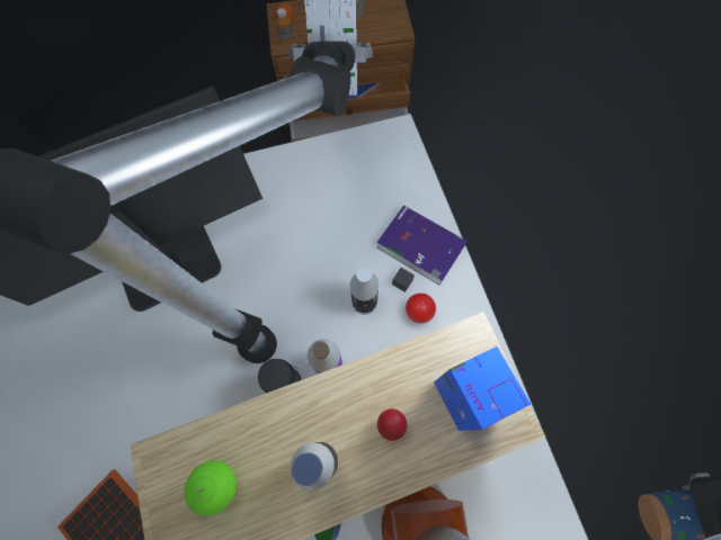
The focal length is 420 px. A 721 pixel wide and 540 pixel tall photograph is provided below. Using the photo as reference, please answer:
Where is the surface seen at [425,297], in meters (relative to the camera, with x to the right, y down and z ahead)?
(0.139, 0.059, 0.906)

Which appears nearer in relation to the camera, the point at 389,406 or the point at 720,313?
the point at 389,406

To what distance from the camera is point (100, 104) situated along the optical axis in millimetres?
2132

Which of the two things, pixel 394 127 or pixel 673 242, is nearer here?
pixel 394 127

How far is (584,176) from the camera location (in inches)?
76.18

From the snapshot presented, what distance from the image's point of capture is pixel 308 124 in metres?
1.936

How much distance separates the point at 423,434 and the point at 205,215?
641mm

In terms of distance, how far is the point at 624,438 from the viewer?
5.015 ft

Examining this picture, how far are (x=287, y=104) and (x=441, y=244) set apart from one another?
1.870 ft

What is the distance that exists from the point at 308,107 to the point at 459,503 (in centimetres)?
60.8

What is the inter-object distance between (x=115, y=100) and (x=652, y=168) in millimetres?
2621

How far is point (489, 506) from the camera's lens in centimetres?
81.2

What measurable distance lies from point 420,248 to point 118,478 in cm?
78.0

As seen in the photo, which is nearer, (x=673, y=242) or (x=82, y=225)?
(x=82, y=225)

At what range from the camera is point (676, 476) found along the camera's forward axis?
148.1 centimetres

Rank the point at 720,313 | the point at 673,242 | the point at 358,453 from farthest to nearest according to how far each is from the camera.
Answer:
the point at 673,242, the point at 720,313, the point at 358,453

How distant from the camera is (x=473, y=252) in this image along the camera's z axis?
180.4 cm

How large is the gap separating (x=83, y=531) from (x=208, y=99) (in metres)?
0.822

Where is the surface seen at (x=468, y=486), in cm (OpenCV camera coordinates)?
(21.0, 42.3, 82.5)

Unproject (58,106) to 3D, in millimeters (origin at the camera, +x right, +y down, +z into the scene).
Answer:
(-1525, -826, 2131)

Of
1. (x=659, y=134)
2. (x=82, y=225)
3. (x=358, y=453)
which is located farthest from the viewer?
(x=659, y=134)

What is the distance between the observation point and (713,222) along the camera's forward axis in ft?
6.036

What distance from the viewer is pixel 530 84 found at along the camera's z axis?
213.6 cm
